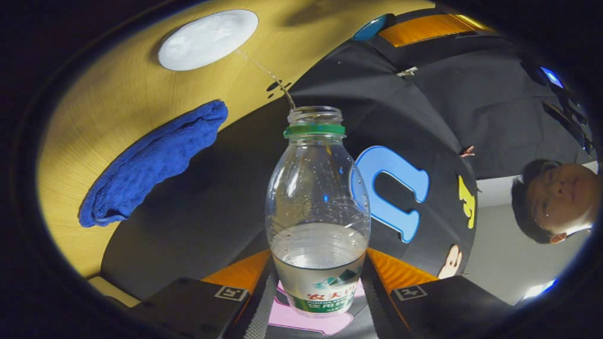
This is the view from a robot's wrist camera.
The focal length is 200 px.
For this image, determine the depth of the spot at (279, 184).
It's 4.3 inches away.
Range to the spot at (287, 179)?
Estimated at 4.2 inches.
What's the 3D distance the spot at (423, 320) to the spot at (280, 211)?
Just about 3.8 inches.
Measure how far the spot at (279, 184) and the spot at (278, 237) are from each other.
It's about 1.4 inches.
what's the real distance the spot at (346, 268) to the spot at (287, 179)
The distance is about 2.7 inches.
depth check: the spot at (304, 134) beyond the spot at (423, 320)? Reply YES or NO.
YES
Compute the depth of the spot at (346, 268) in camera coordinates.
Looks like 3.9 inches.
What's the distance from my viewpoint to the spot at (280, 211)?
4.2 inches or so.
